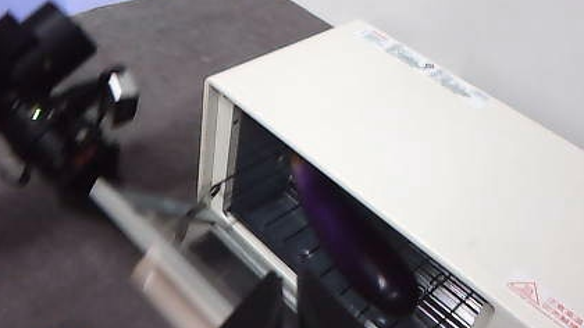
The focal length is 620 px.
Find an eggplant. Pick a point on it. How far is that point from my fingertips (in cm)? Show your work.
Where the fingertips would meet: at (291, 290), depth ≈ 12.3 cm
Eggplant: at (373, 266), depth ≈ 54.1 cm
Forward = object depth − fingertip depth = 54.1 − 12.3 = 41.8 cm
Right of the fingertips ≈ 7.4 cm
Down from the fingertips ≈ 8.0 cm
Total distance = √(forward² + right² + down²) = √(41.8² + 7.4² + 8.0²) = 43.2 cm
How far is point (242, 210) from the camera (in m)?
0.622
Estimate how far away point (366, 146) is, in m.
0.498
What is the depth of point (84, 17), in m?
0.960
